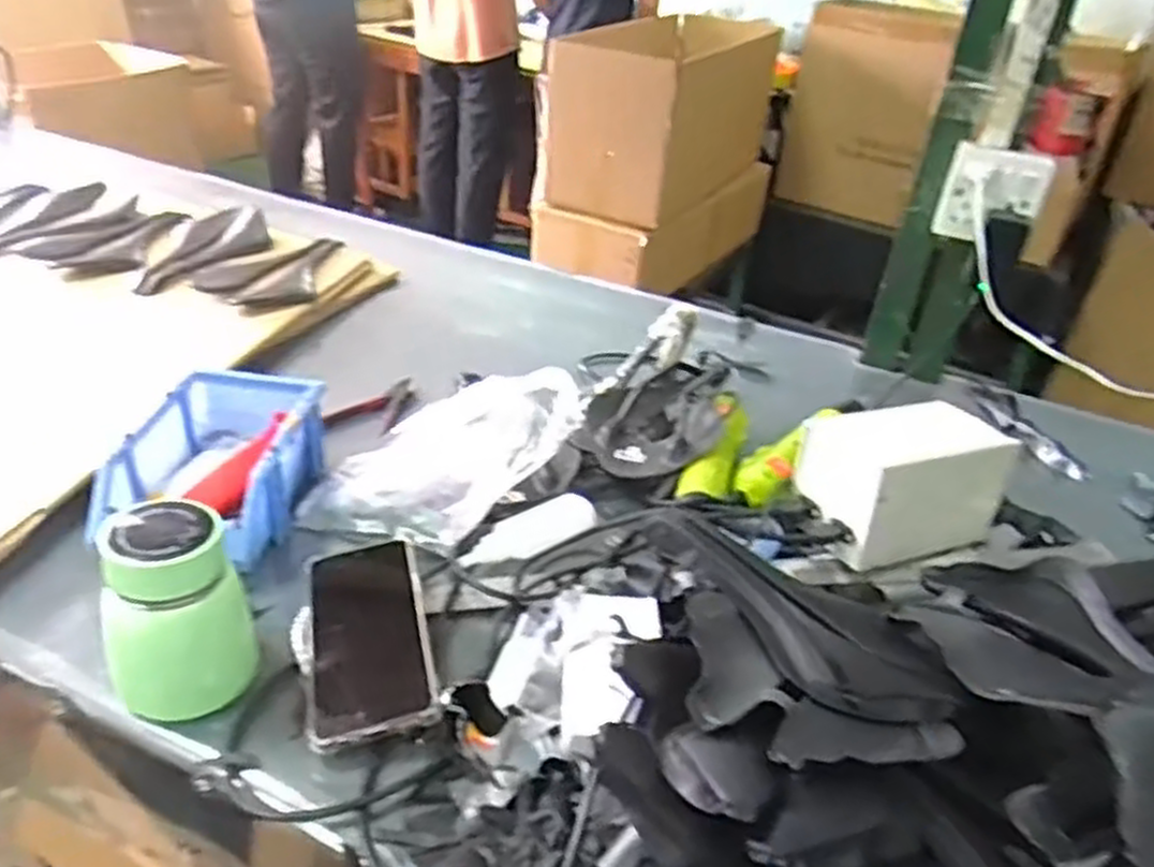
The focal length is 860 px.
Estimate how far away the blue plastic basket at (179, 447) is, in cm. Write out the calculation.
Opposite edges: (95, 474), (323, 474)
Actual size across the view ~ 18.0 cm
Size in the image = 323 - 95 = 228 px
Distance from the camera = focal length * actual size / size in the image = 860 * 18.0 / 228 = 67.9 cm
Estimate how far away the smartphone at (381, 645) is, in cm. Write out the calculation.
Opposite edges: (372, 545), (372, 740)
Actual size across the view ~ 12.9 cm
Size in the image = 740 - 545 = 195 px
Distance from the camera = focal length * actual size / size in the image = 860 * 12.9 / 195 = 56.9 cm
